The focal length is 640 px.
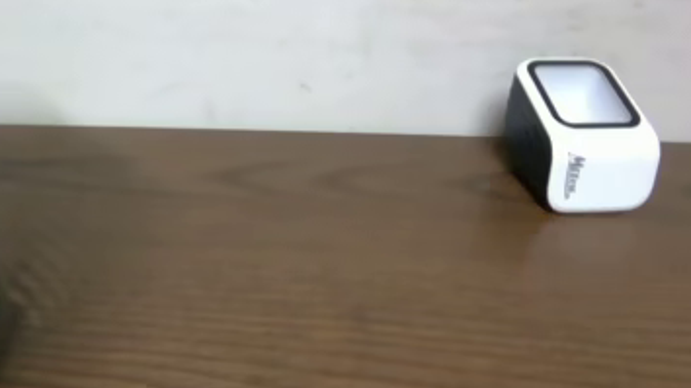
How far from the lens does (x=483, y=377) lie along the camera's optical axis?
34.5 centimetres

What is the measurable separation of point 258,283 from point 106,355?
0.349ft

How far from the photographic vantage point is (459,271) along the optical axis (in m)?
0.429

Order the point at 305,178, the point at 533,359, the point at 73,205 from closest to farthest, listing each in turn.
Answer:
1. the point at 533,359
2. the point at 73,205
3. the point at 305,178

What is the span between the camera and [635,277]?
442 mm

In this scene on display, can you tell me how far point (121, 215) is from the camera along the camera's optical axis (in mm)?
457

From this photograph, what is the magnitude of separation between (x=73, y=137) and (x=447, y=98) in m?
0.359

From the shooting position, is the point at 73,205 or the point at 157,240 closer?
the point at 157,240

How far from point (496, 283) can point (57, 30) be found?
435 mm

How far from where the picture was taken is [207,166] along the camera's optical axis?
1.764 feet

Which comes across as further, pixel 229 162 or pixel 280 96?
pixel 280 96

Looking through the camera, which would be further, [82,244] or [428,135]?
[428,135]

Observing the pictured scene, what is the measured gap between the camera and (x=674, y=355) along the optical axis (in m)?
0.375

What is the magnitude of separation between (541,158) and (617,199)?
0.066 meters

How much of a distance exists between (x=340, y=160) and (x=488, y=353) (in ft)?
0.825

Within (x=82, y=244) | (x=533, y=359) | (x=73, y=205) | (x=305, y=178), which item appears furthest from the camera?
(x=305, y=178)

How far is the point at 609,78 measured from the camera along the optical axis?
55.0 cm

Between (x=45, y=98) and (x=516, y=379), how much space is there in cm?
48.7

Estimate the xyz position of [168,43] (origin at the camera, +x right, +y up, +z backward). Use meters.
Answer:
(-0.163, 0.137, -0.578)

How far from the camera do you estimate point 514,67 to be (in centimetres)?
63.2

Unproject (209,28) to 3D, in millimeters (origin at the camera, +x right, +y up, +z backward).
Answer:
(-124, 150, -576)

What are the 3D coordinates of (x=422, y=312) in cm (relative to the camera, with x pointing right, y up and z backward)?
(4.6, -7.2, -38.8)

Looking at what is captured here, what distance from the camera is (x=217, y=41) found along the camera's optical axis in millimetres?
583
